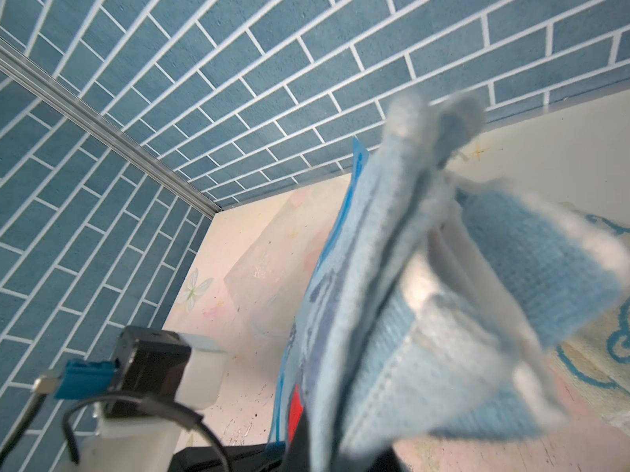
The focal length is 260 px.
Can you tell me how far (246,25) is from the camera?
384 mm

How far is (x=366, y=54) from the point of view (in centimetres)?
36.8

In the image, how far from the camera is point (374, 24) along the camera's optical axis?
0.338 m

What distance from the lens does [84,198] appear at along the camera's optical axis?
23.07 inches

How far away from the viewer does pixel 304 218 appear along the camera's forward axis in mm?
523

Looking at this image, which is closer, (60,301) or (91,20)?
(91,20)

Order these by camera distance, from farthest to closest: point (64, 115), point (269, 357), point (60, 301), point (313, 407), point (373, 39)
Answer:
point (64, 115), point (60, 301), point (269, 357), point (373, 39), point (313, 407)

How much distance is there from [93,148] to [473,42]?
0.730 metres

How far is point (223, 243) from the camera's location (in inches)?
26.12

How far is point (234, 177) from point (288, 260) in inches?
11.42

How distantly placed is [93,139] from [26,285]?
29.6 centimetres

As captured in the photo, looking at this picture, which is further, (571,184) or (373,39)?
(373,39)

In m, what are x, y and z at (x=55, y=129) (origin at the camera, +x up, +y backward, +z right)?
(0.195, -0.568, -0.508)

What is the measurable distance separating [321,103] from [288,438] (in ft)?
1.503

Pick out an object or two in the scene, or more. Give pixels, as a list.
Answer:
- soft folded blue towel [423,327]

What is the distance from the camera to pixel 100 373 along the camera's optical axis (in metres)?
0.124

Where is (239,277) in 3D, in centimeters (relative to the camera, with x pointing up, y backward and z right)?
(-8.1, -55.8, -15.2)

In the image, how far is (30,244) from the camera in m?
0.518
